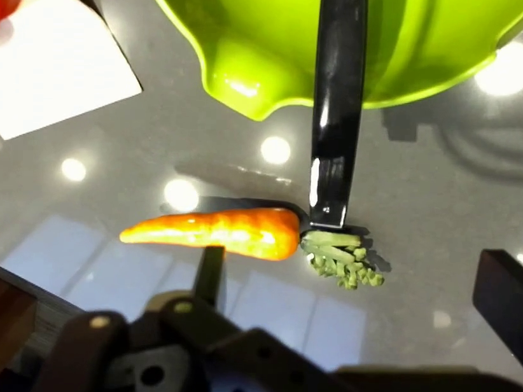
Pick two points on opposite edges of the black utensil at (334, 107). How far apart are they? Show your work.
Real size ≈ 2.0 cm
Edges: (314, 107), (361, 109)
Size in pixels = √((361 - 314)² + (109 - 107)²) = 47 px
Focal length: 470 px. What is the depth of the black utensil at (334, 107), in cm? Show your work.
Depth = focal length · real size / size in pixels = 470 · 2.0 / 47 = 20.0 cm
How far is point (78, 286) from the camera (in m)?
0.540
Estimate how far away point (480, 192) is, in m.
0.321
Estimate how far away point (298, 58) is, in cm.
24.1
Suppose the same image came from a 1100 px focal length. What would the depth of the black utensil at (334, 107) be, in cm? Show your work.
Depth = focal length · real size / size in pixels = 1100 · 2.0 / 47 = 46.8 cm
